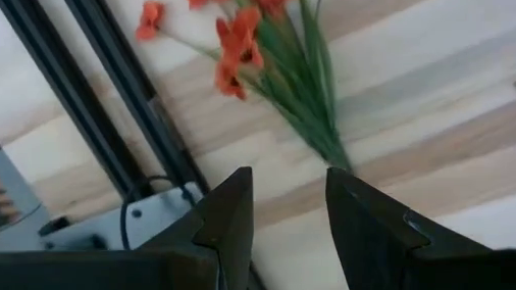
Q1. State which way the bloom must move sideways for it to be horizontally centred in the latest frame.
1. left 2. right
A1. 2

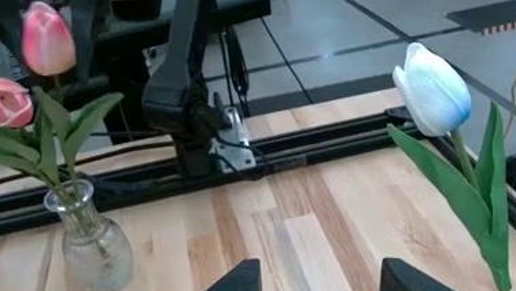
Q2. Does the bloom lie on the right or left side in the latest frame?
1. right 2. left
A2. 1

